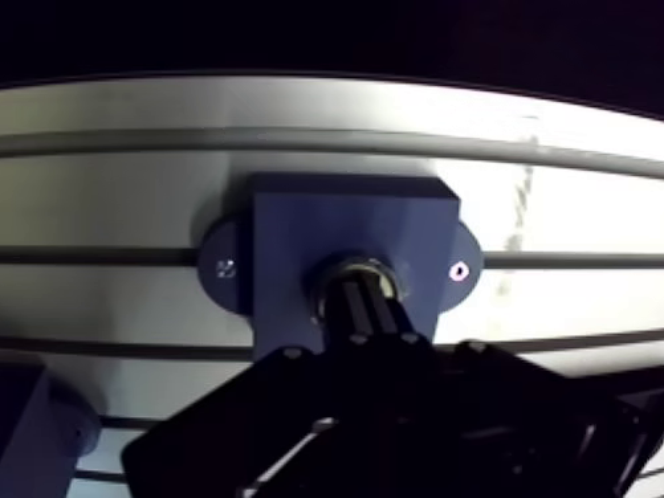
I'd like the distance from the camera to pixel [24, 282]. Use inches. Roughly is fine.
8 inches.
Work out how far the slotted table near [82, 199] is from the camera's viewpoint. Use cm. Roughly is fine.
19 centimetres.
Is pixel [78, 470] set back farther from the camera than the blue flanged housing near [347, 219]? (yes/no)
Yes.
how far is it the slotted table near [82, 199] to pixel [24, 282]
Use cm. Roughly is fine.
5 centimetres.
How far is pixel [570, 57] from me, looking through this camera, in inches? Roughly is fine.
8 inches.
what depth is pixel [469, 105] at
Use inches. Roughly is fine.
8 inches.
